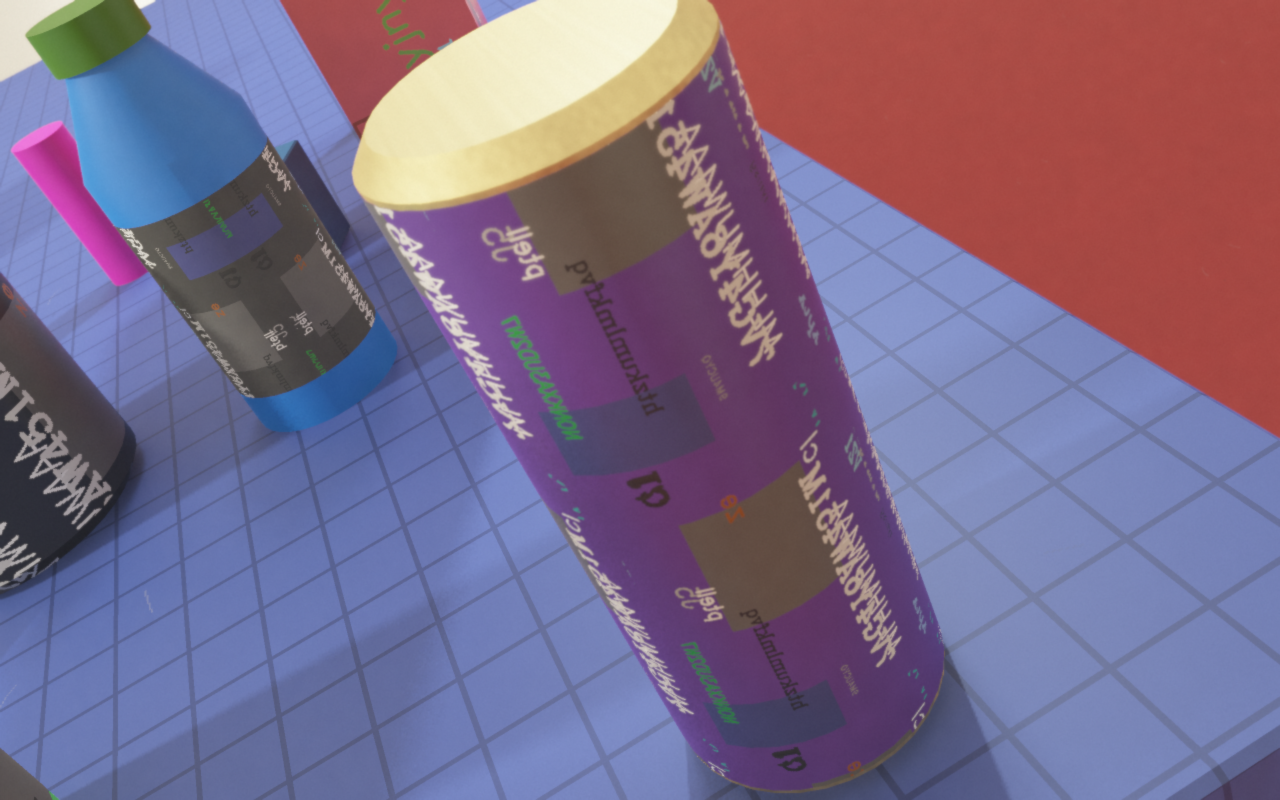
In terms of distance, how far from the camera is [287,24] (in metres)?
0.830

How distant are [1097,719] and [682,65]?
0.134 m

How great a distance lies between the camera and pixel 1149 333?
4.670 feet

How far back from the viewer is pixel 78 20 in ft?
1.047

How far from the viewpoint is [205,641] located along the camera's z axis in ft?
1.049

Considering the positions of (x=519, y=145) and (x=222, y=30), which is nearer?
(x=519, y=145)

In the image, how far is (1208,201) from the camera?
1.570 meters

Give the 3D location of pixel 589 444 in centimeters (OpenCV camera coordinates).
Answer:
(-0.7, 0.6, 16.5)

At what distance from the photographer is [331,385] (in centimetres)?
38.0

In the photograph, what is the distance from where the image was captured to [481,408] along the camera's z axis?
356 millimetres

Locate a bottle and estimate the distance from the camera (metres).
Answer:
(215,217), 0.344 metres

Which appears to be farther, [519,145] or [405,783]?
[405,783]

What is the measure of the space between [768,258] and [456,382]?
0.225m

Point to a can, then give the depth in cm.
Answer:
[664,373], 15.7 cm

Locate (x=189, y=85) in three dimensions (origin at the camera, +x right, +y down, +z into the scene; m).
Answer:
(-0.127, -0.088, 0.339)

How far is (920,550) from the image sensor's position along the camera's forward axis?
249 millimetres

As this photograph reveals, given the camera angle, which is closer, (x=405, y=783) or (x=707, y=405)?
(x=707, y=405)

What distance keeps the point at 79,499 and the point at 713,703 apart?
26.1cm

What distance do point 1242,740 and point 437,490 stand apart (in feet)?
0.684
